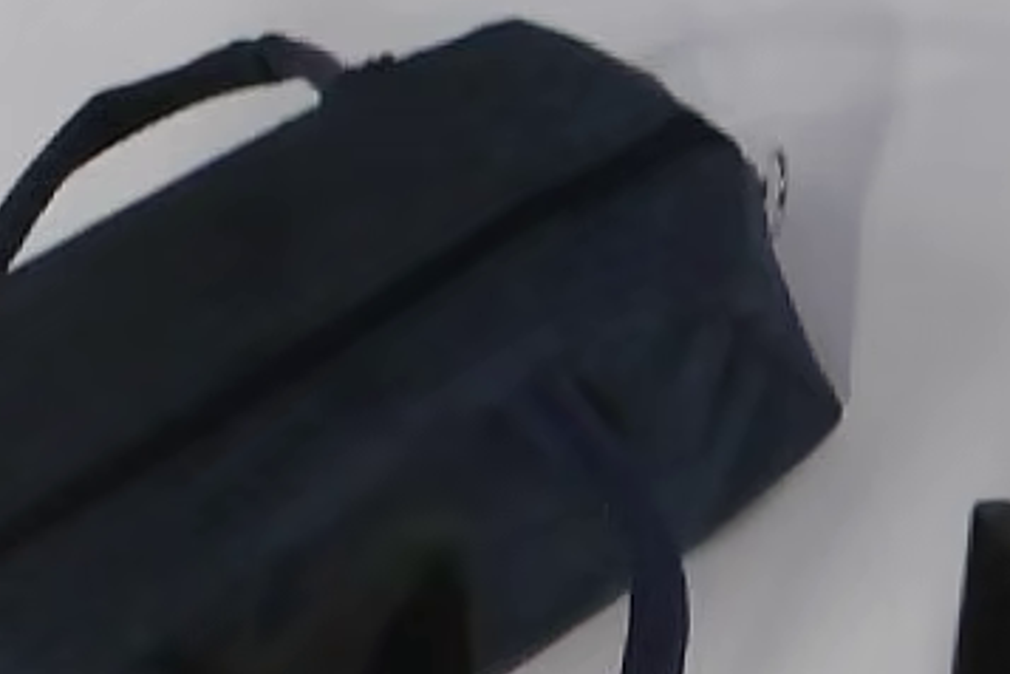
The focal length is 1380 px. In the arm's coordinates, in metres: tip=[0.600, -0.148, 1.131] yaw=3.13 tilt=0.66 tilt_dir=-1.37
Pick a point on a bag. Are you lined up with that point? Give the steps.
Bag: at (343, 395)
Going straight down, the gripper lands at: (859, 610)
Offset right in the image: about -0.113 m
Offset up in the image: about 0.051 m
Image right, in the arm's axes = (cos(yaw), sin(yaw)) = (cos(3.13), sin(3.13)) = (-1.000, 0.012)
Image up, in the arm's axes = (-sin(yaw), cos(yaw)) = (-0.012, -1.000)
Move = offset right * image right + offset up * image up = -0.113 * (-1.000, 0.012) + 0.051 * (-0.012, -1.000) = (0.112, -0.052) m
New position = tip + move = (0.600, -0.148) + (0.112, -0.052) = (0.712, -0.200) m
Distance to move = sqrt(0.112^2 + (-0.052)^2) = 0.123 m
Lined up (within 0.02 m)? 0.123 >= 0.02, so no
